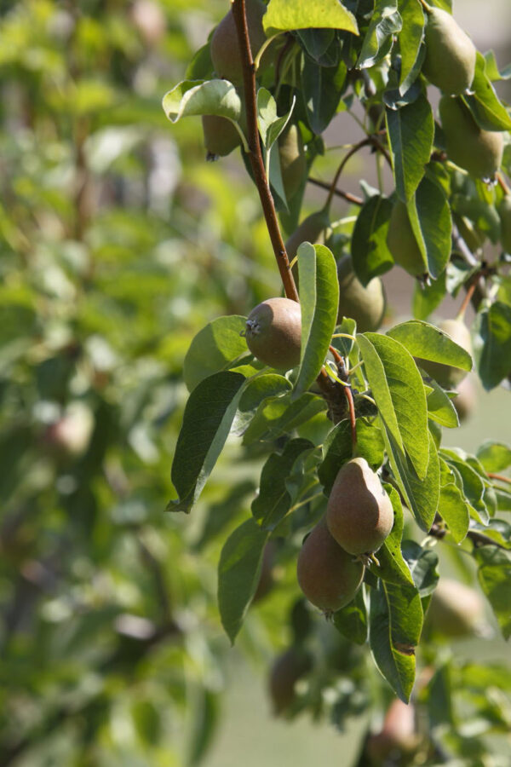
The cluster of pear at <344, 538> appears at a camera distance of 80 centimeters.
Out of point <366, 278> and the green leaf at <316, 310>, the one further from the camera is point <366, 278>.
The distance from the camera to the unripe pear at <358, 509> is 79 centimeters.
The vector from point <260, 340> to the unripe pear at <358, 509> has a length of 10 centimeters.
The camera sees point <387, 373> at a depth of 81 centimeters.
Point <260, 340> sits 80 centimeters from the camera.
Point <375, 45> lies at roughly 85 centimeters from the camera.
